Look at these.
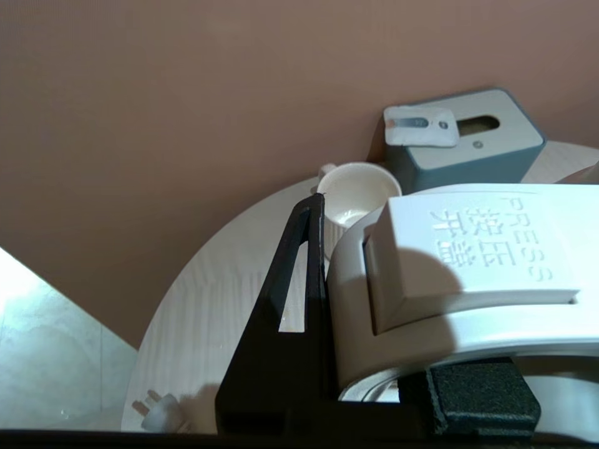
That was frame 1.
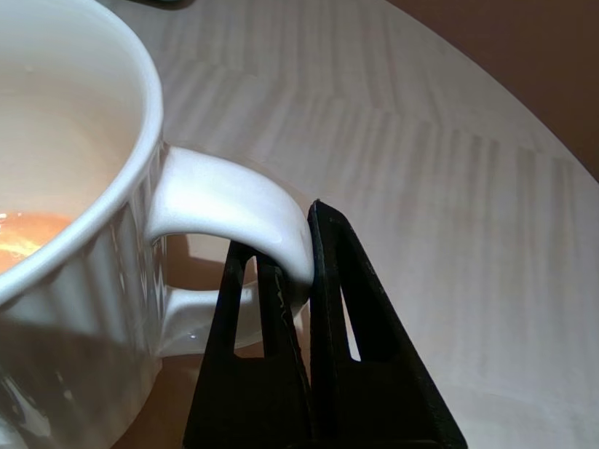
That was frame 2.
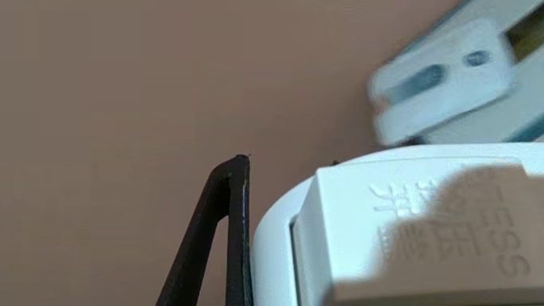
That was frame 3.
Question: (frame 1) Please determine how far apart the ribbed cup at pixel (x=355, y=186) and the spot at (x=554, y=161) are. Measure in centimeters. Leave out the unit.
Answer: 37.0

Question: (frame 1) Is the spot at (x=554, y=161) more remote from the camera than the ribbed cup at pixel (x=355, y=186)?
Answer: yes

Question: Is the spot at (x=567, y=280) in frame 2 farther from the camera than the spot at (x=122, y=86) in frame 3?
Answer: no

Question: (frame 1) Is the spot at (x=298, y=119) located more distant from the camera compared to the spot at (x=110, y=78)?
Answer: yes

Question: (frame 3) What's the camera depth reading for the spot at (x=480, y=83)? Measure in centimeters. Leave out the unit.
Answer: 32.2

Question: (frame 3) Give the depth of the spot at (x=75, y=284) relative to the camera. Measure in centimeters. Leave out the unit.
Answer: 43.0

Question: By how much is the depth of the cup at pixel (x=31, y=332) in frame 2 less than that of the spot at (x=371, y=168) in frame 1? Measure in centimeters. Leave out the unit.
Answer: 39.8

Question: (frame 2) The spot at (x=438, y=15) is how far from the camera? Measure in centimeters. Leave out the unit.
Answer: 35.3

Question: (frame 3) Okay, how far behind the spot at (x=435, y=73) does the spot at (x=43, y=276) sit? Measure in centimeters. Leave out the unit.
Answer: 7.0

